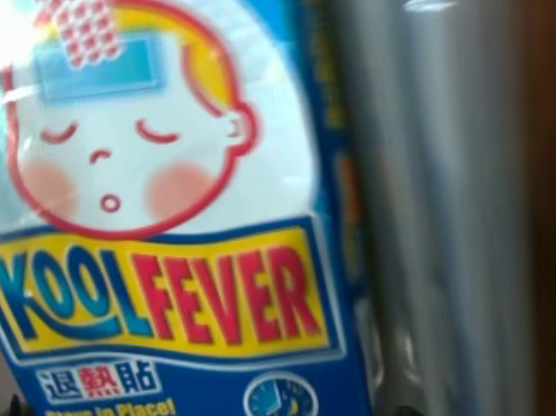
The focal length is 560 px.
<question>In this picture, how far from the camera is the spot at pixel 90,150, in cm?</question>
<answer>roughly 13.2 centimeters</answer>
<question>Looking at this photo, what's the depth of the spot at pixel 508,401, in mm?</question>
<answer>roughly 204 millimeters</answer>
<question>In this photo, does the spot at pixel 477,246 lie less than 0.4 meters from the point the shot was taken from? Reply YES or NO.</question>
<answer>YES</answer>
